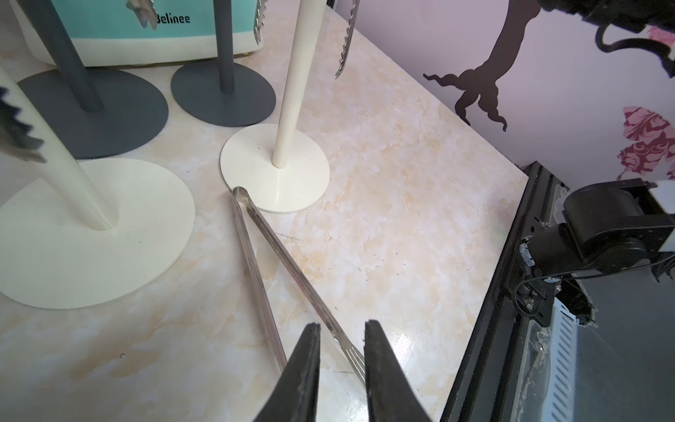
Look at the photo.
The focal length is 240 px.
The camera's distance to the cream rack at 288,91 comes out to 23 centimeters.
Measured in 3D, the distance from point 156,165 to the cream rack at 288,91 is 16 centimeters.
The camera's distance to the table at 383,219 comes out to 33 centimeters.
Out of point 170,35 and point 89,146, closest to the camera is point 89,146.
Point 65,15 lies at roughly 24 centimeters from the camera.
